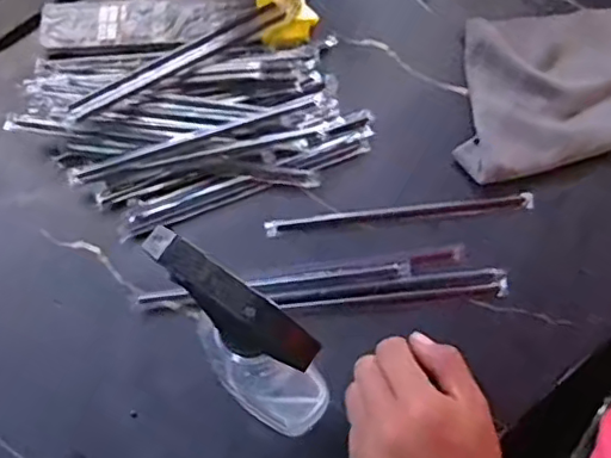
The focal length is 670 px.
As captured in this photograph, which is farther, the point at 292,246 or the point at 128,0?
the point at 128,0

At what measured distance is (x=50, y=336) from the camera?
506 millimetres

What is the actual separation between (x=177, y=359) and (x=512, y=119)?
1.076 ft

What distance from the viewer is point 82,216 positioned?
52.6 centimetres

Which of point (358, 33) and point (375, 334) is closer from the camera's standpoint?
point (375, 334)

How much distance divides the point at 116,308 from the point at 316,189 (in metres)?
0.18

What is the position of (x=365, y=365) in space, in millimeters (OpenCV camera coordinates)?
(42, 96, 468)

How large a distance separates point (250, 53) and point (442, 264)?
235 millimetres

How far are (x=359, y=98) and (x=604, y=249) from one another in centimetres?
23.0

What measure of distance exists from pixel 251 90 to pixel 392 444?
0.974ft

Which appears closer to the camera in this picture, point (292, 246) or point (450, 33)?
point (292, 246)

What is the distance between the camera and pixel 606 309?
0.52 metres

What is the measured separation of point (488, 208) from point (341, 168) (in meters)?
0.12

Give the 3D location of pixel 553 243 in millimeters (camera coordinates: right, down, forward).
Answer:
(195, 12, 531)

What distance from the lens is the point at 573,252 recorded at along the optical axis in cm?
53.1

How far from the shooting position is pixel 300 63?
0.55 meters

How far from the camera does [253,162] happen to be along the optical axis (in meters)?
0.53

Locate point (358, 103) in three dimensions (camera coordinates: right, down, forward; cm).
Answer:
(4.5, -10.6, 56.4)

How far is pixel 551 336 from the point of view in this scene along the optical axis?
1.662 ft

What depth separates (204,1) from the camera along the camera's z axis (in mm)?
578

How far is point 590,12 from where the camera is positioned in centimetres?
59.1
